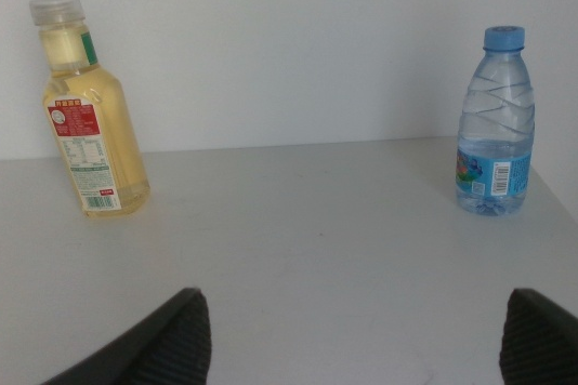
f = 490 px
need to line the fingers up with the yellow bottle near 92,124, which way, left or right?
left

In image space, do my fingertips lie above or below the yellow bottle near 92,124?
below

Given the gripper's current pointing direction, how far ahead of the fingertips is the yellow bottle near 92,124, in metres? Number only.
0.343

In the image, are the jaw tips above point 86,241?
no

